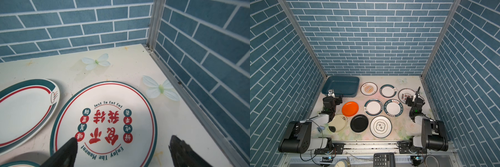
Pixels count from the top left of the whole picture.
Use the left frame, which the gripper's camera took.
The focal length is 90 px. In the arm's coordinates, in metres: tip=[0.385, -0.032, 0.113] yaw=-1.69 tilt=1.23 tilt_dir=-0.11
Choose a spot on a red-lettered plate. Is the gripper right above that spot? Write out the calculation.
Red-lettered plate: at (106, 118)
Spot straight below the gripper: (122, 159)
Error right in the image ≈ -0.037 m
Error up in the image ≈ 0.072 m
Image right, in the arm's axes = (cos(yaw), sin(yaw)) = (cos(-1.69), sin(-1.69)) = (-0.119, -0.993)
Image up, in the arm's axes = (-sin(yaw), cos(yaw)) = (0.993, -0.119)
Move = error right × image right + error up × image up = -0.037 × (-0.119, -0.993) + 0.072 × (0.993, -0.119) = (0.076, 0.028) m
Target = tip + move = (0.385, -0.032) + (0.076, 0.028) = (0.461, -0.004) m
Length of the move = √(0.076² + 0.028²) = 0.081 m
Lined up (within 0.02 m)? 0.081 ≥ 0.02, so no
